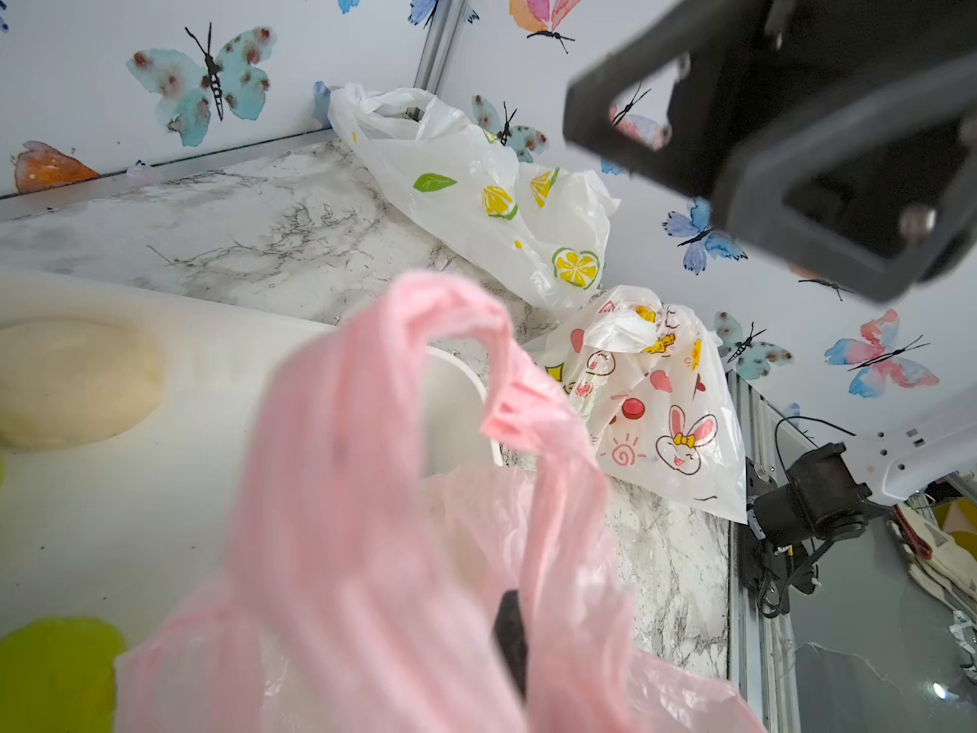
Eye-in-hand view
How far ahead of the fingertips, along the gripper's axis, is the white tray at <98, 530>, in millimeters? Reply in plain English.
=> Only counting the approach direction, the white tray at <98, 530> is forward of the fingertip plane by 113 mm.
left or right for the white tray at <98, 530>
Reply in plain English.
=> To reach the white tray at <98, 530>, the hand has to go left.
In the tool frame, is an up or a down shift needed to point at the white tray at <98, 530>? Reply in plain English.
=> To aim directly at the white tray at <98, 530>, the end effector must shift, in its own frame, down.
